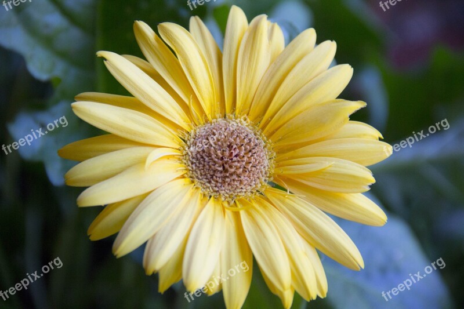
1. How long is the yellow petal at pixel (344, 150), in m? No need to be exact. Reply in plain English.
Looks like 0.03 m.
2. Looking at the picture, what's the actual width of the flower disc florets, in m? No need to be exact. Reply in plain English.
Approximately 0.02 m.
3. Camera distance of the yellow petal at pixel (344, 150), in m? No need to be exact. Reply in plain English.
Looks like 0.17 m.
